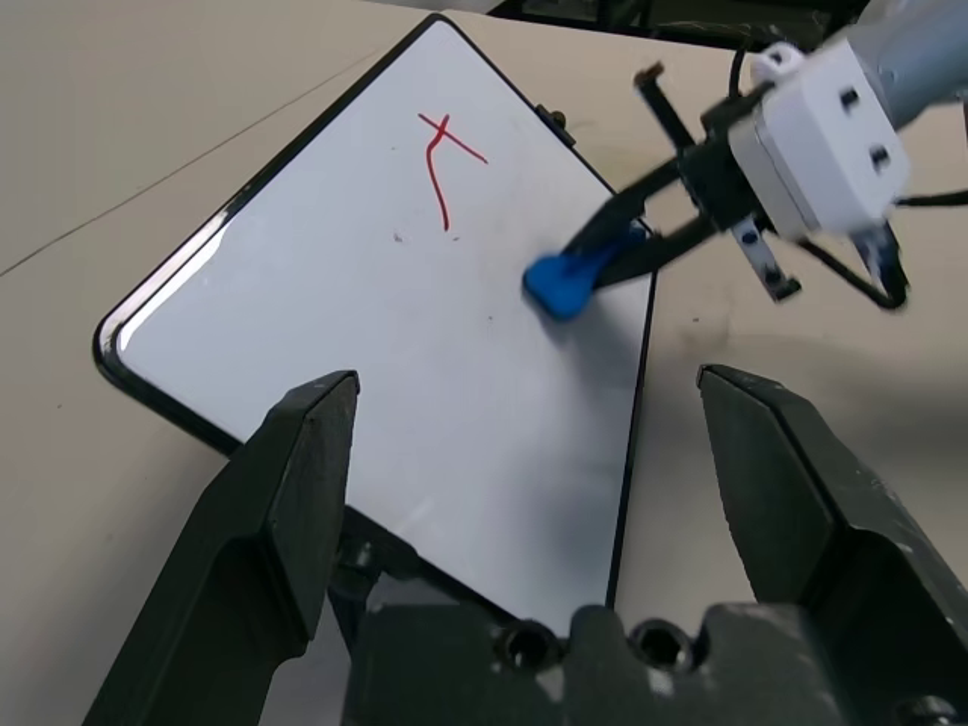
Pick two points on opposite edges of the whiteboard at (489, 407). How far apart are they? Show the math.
Physical size: about 19.3 cm
Edges: (271, 179), (614, 537)
Size in pixels = sqrt((614 - 271)^2 + (537 - 179)^2) = 496 px
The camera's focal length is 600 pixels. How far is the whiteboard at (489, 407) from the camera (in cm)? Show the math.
Depth = focal length * physical size / size in pixels = 600 * 19.3 / 496 = 23.3 cm
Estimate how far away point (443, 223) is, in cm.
26.1
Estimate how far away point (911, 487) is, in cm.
27.3
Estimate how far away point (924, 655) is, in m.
0.07
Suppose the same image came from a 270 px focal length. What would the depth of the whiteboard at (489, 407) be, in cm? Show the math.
Depth = focal length * physical size / size in pixels = 270 * 19.3 / 496 = 10.5 cm
